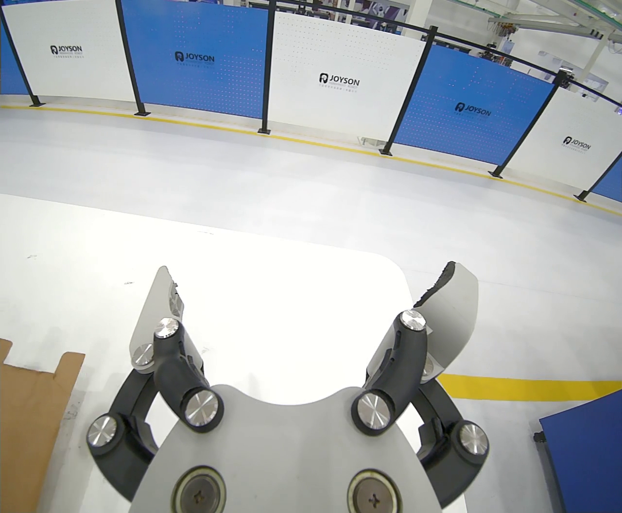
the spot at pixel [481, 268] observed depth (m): 1.48
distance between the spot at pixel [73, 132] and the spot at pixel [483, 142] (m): 4.13
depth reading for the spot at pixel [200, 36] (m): 1.96
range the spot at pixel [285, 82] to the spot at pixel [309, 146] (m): 0.61
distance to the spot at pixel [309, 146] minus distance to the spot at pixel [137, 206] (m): 0.92
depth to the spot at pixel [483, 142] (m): 2.39
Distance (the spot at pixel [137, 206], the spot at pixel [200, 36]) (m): 1.71
